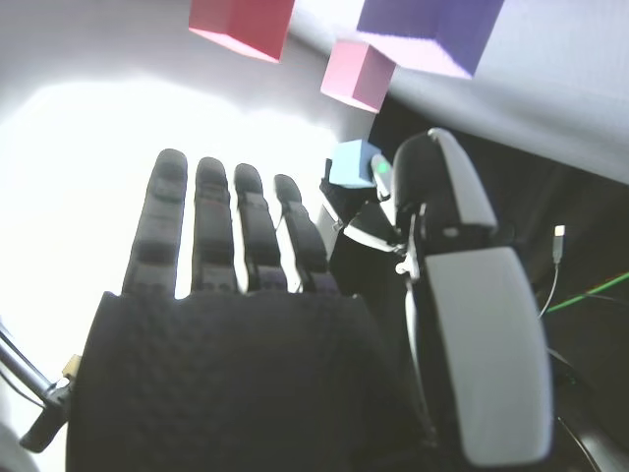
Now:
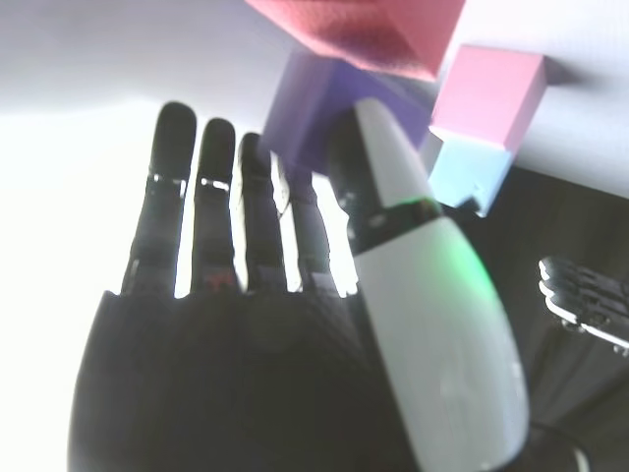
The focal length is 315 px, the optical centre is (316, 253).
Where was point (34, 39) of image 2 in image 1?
[82, 42]
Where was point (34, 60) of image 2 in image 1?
[82, 53]
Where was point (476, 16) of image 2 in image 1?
[322, 21]
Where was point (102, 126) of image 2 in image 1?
[118, 90]
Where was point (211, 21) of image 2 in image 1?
[178, 25]
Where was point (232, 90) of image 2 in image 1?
[194, 67]
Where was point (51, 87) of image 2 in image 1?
[90, 67]
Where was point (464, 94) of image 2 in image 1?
[334, 66]
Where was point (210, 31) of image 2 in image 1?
[178, 32]
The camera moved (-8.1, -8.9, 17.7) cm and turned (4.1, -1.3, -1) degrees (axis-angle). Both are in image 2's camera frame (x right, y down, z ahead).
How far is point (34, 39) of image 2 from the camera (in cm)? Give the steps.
In image 1: (82, 42)
Lens distortion: too large to triangulate
Depth by eye ≈ 17.0 cm
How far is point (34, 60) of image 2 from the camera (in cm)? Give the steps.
In image 1: (82, 53)
Lens distortion: too large to triangulate
Depth by eye ≈ 17.5 cm
